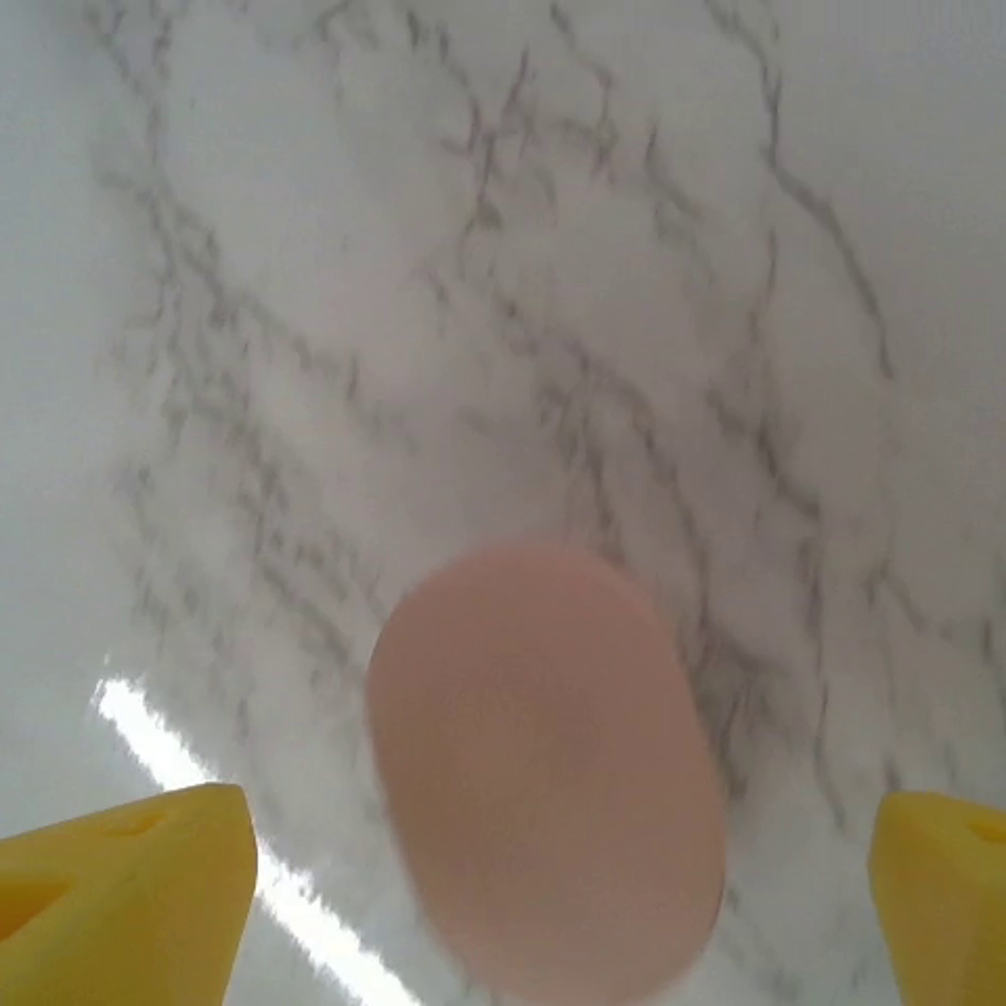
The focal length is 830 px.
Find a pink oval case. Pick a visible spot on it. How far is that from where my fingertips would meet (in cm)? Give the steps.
Where the fingertips would meet: at (561, 823), depth ~ 9.3 cm
Pink oval case: at (550, 768), depth ~ 10.0 cm
Ahead = object depth - fingertip depth = 10.0 - 9.3 = 0.7 cm
Right of the fingertips ~ -0.1 cm
Down from the fingertips ~ -0.4 cm
Total distance = sqrt(ahead**2 + right**2 + down**2) = sqrt(0.7**2 + (-0.1)**2 + (-0.4)**2) = 0.8 cm
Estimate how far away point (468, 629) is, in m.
0.103
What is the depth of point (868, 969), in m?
0.119
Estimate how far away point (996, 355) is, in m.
0.114
